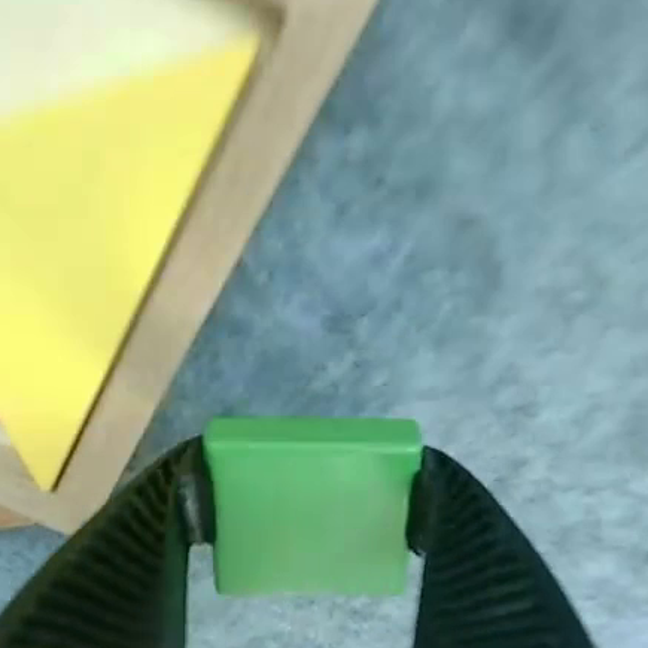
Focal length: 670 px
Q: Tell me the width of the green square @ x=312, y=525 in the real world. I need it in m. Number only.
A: 0.034
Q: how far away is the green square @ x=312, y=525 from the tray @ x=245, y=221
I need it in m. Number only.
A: 0.054
